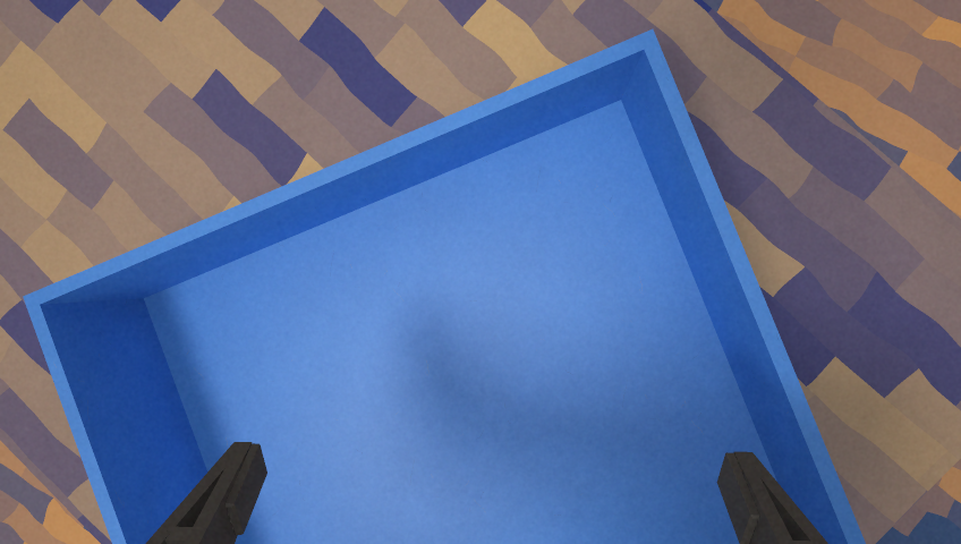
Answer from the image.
Between the spot at pixel x=235, y=193 and the bin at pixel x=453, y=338, which sits closer to the tool tip? Answer: The bin
How deep is the spot at pixel x=794, y=9 relative to the fingertips, in the gripper's pointing direction? Measure in cm. Answer: 15 cm
quick check: the spot at pixel x=794, y=9 left or right of the tool tip Answer: Right
How far ahead of the fingertips, along the approach axis, is the spot at pixel x=138, y=125? Measure in cm. Answer: 14 cm
